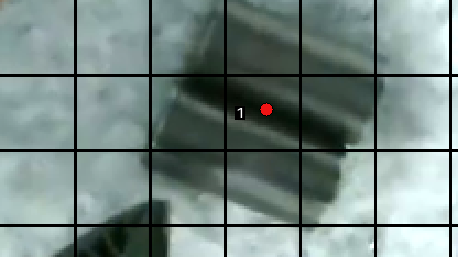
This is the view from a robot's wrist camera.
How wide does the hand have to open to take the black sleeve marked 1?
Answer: 33 mm
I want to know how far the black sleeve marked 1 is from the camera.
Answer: 133 mm
